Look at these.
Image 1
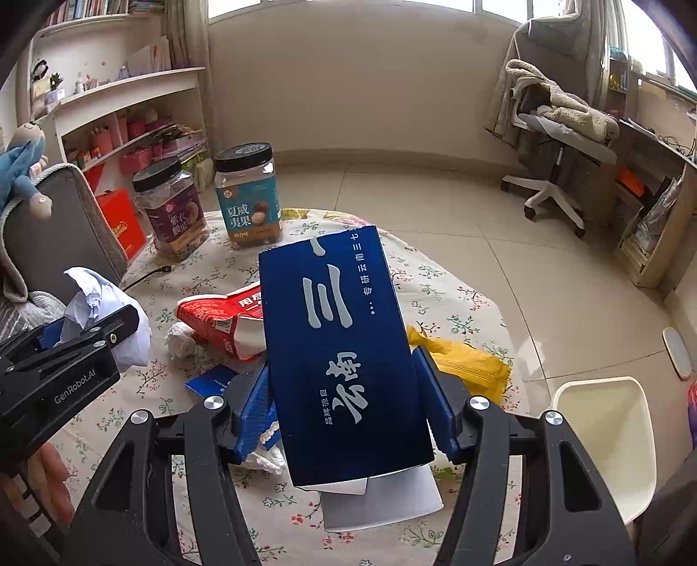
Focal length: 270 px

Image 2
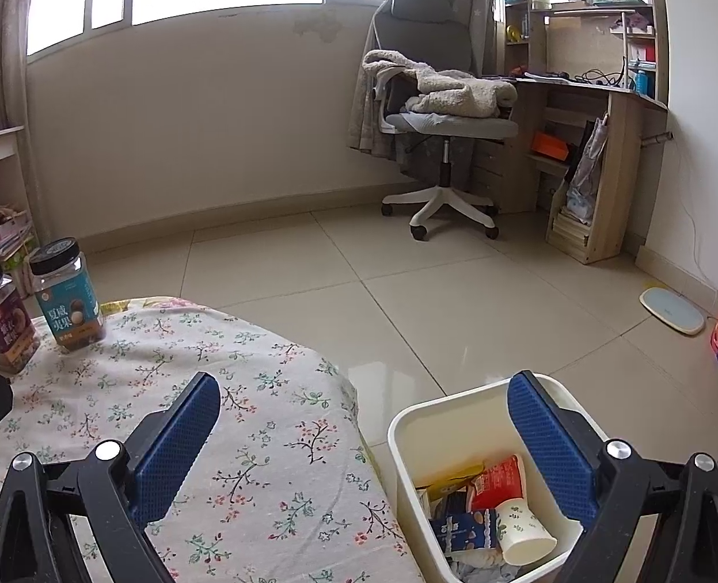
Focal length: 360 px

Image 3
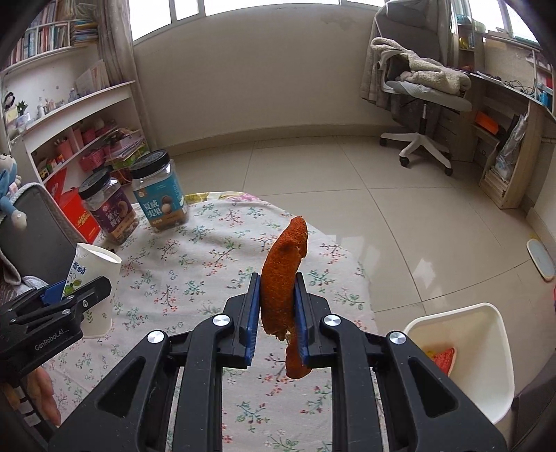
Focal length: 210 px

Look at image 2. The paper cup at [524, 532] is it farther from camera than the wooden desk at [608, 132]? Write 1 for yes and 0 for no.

0

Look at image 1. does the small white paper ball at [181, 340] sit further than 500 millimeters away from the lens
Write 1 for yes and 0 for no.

0

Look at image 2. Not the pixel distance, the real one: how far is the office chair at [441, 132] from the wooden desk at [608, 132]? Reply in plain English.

Just about 628 millimeters.

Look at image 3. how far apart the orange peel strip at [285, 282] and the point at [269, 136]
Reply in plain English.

1569 millimeters or so.

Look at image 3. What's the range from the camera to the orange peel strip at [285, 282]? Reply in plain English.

Roughly 103 millimeters.

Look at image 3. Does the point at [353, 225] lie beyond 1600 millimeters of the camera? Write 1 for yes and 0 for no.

0

